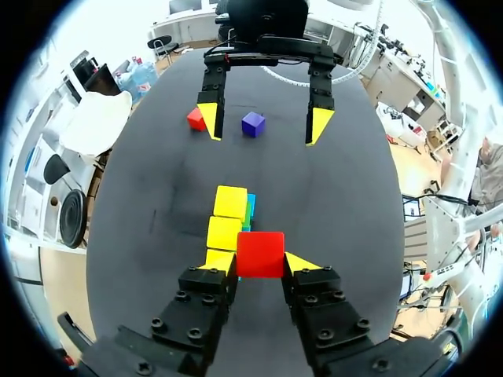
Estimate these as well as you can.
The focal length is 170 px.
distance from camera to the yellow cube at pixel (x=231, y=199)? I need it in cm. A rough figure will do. 16
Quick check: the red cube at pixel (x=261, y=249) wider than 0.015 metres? yes
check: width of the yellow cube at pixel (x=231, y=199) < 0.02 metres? no
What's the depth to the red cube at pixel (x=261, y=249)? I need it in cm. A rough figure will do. 11
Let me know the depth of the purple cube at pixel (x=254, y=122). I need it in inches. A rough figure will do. 11
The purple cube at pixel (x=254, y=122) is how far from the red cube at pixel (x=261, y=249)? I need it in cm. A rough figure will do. 23
